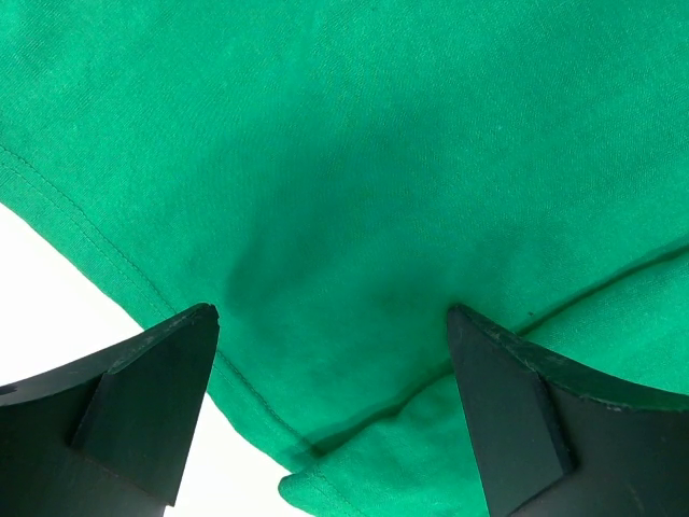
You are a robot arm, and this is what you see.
[INFO] the surface at <13, 321> depth value: 19.1 centimeters
[INFO] range to the surface at <563, 25>: 11.2 centimeters
[INFO] camera range to the surface at <263, 321>: 16.7 centimeters
[INFO] camera-to-surface at <96, 25> distance: 13.5 centimeters
[INFO] direct distance the surface at <563, 25>–the surface at <473, 204>: 5.3 centimeters
